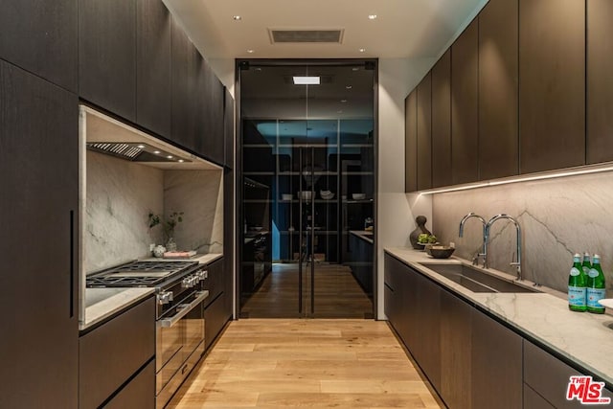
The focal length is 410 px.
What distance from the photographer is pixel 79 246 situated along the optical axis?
1539 mm

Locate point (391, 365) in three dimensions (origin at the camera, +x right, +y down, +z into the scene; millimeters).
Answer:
(709, 1346, 3398)

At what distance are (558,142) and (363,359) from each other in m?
2.46

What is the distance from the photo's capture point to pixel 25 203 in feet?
3.94

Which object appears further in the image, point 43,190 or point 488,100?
point 488,100

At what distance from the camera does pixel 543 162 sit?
188 cm

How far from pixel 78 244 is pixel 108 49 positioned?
858mm

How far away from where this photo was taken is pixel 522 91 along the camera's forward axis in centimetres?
206

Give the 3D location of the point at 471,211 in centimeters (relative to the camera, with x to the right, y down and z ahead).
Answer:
(144, 6, 354)

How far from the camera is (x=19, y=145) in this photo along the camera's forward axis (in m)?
1.18

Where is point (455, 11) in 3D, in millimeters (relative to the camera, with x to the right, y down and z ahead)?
(1294, -1673, 3529)

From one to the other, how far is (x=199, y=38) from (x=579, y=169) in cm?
371

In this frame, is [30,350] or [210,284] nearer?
[30,350]

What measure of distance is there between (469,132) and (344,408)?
6.71 ft

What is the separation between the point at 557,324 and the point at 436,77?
2602 millimetres

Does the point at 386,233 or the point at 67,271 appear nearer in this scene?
the point at 67,271

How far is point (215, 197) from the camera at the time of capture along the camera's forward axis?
4238 mm

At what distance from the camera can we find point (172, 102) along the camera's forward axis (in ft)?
8.57

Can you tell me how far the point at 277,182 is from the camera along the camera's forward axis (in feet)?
16.0

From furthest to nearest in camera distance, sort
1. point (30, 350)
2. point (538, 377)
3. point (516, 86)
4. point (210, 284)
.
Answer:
point (210, 284)
point (516, 86)
point (538, 377)
point (30, 350)

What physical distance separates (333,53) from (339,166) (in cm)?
129

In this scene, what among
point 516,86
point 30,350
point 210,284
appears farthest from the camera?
point 210,284

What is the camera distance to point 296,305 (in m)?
4.85
